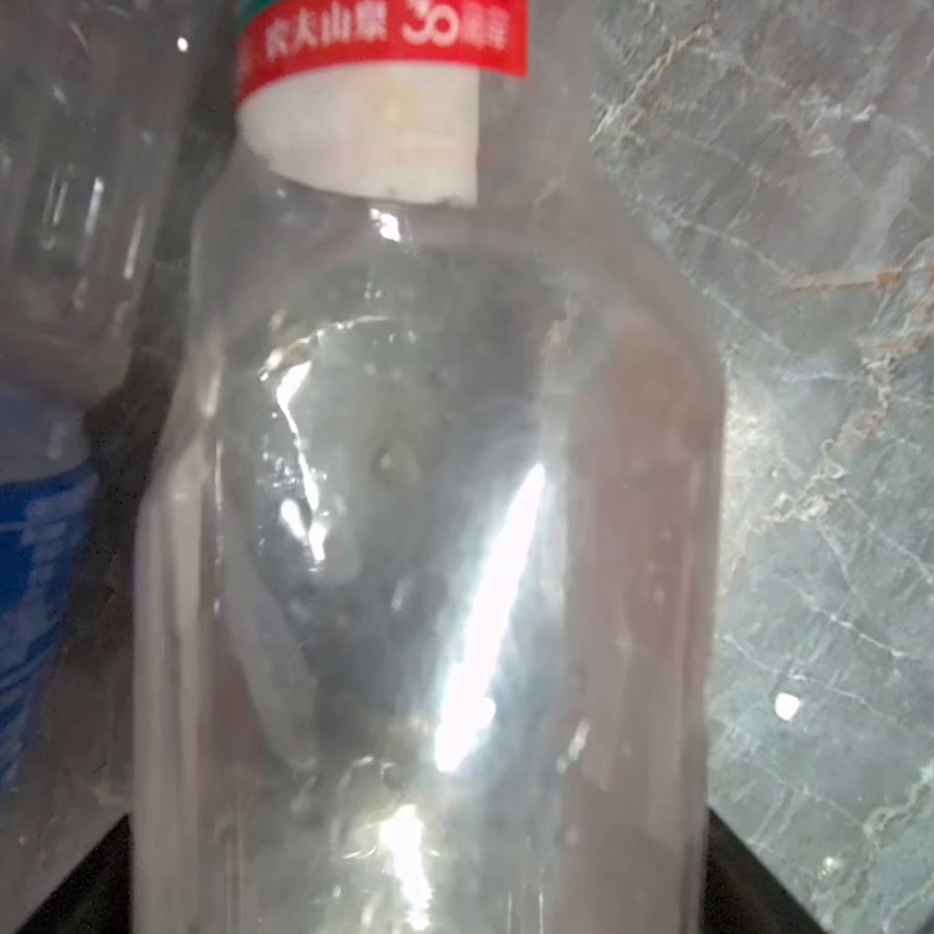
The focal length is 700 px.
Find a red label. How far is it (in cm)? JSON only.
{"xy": [377, 17], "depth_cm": 6.6}
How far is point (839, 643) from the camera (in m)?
0.128
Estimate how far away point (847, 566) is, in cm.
12.6
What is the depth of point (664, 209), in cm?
11.8
